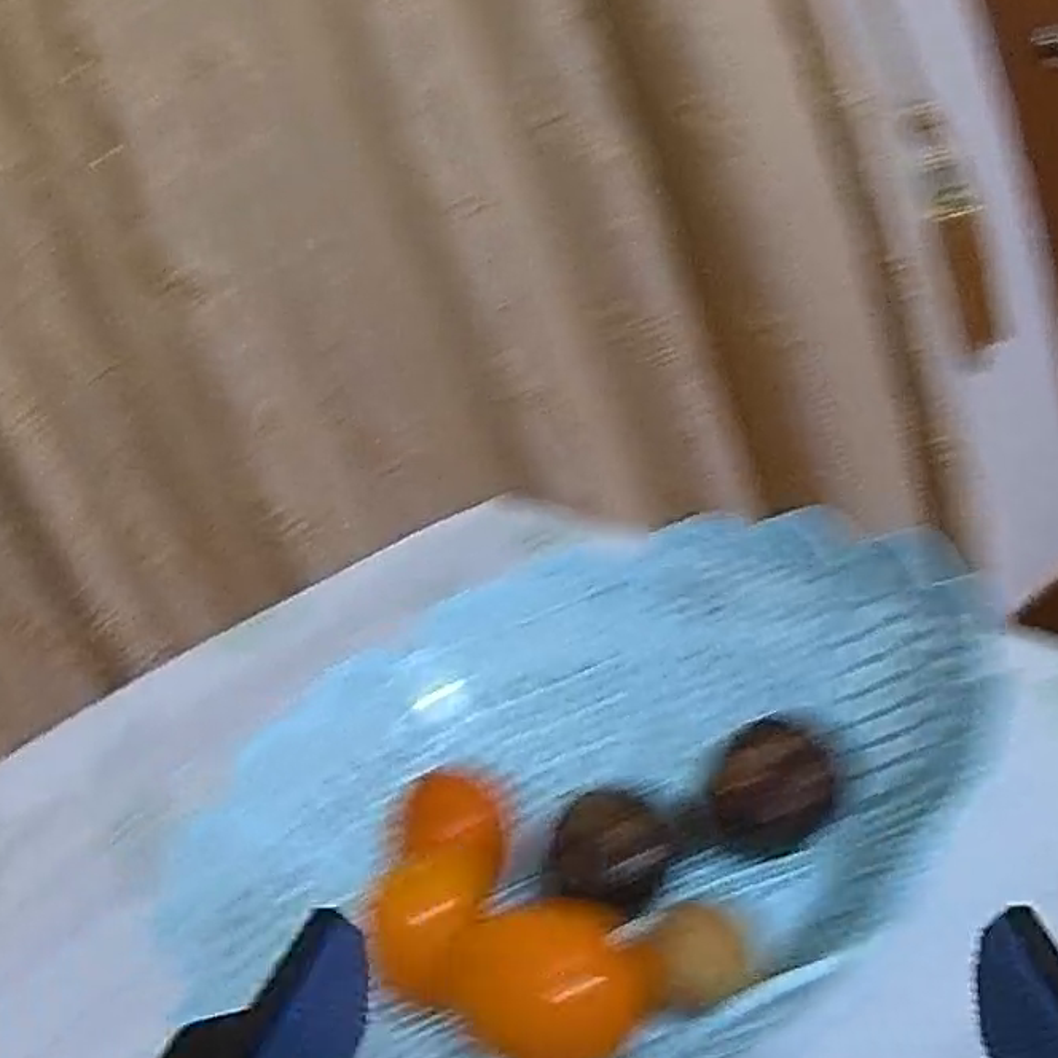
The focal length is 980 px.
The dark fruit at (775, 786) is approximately 3.6cm in width.
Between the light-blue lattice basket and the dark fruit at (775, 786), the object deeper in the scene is the light-blue lattice basket.
